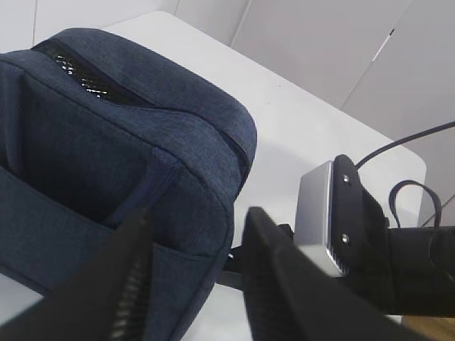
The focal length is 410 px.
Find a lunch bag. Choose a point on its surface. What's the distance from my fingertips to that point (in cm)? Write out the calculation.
Where the fingertips would meet: pixel (198, 236), depth ≈ 12.0 cm
Lunch bag: pixel (75, 159), depth ≈ 27.3 cm
Forward = object depth − fingertip depth = 27.3 − 12.0 = 15.3 cm
Right of the fingertips ≈ -7.9 cm
Down from the fingertips ≈ -1.1 cm
Straight-line distance = √(forward² + right² + down²) = √(15.3² + (-7.9)² + (-1.1)²) = 17.3 cm
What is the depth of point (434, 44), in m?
1.055
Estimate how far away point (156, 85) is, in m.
0.334
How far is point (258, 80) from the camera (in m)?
0.757
